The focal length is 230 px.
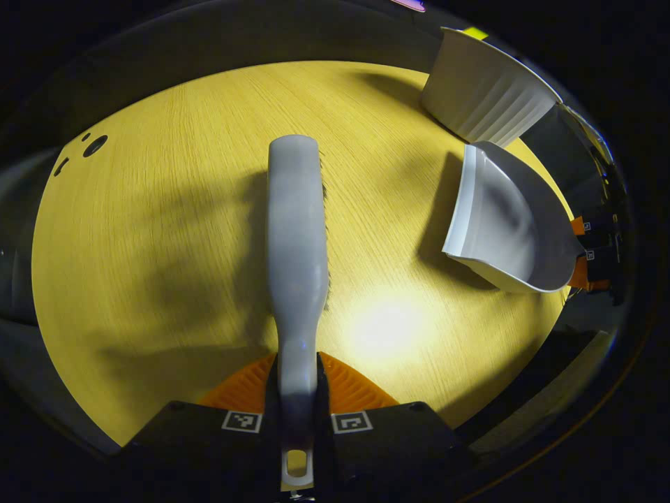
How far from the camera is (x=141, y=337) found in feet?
0.363

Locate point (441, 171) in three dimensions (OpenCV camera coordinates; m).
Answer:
(0.131, -0.106, 0.231)

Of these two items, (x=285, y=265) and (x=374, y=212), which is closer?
(x=285, y=265)

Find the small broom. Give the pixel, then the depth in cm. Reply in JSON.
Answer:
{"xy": [294, 237], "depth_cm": 11.1}

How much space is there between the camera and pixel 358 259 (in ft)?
0.558

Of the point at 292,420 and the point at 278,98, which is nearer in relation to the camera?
the point at 292,420

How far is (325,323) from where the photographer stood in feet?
0.493

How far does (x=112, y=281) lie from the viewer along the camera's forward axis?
0.376 feet

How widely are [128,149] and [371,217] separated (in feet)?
0.932

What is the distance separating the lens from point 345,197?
184 millimetres

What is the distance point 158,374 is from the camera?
0.105m

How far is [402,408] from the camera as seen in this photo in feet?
0.219

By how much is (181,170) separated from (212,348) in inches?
6.94

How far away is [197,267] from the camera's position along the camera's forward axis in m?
0.139

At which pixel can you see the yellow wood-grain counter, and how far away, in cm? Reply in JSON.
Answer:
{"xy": [167, 230], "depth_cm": 14.0}

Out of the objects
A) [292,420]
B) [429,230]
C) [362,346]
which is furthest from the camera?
[429,230]

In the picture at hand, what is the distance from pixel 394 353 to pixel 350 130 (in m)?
0.252

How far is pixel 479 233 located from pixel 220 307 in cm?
26.3

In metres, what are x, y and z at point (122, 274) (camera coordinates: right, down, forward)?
(-0.171, 0.021, 0.119)
